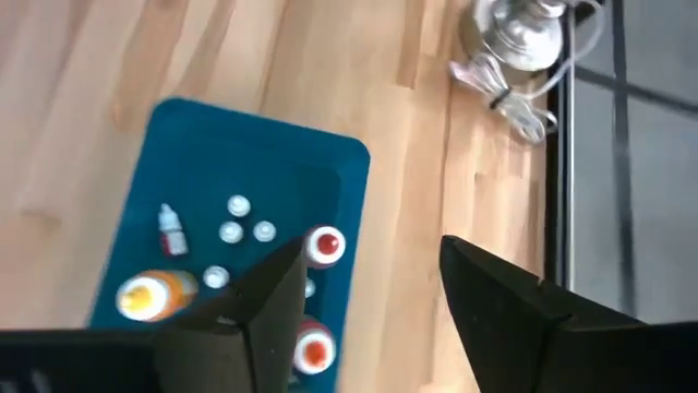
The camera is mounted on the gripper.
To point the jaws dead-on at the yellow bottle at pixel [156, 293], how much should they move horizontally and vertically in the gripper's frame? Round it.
left: 14 cm, down: 9 cm
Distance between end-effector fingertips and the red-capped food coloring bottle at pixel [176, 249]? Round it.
26 cm
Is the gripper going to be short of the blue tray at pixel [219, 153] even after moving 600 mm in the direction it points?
nope
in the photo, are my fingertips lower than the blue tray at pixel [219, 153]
yep
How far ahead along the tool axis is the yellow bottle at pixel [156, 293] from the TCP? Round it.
10 cm
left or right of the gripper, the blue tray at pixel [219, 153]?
left
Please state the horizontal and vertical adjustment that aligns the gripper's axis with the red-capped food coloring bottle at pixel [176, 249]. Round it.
left: 16 cm, down: 10 cm
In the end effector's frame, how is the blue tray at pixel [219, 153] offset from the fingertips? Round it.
left: 14 cm, down: 3 cm, forward: 25 cm
